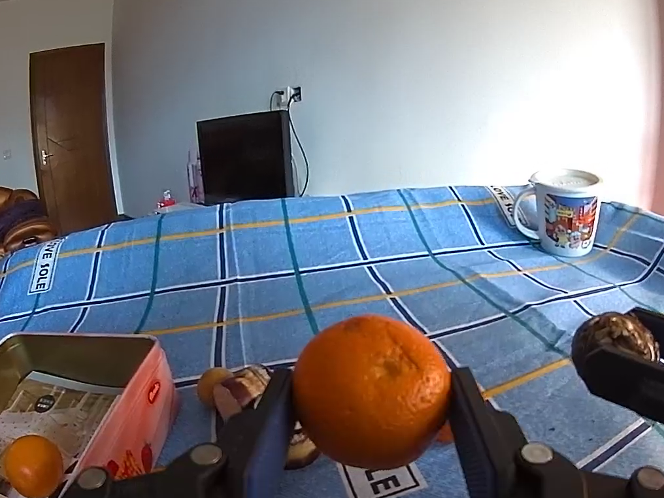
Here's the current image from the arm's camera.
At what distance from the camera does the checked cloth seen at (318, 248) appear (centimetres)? 44.2 centimetres
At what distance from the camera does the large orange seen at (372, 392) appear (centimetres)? 9.6 centimetres
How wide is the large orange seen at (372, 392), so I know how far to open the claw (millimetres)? 42 millimetres
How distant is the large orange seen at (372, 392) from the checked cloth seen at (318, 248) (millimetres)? 356 millimetres
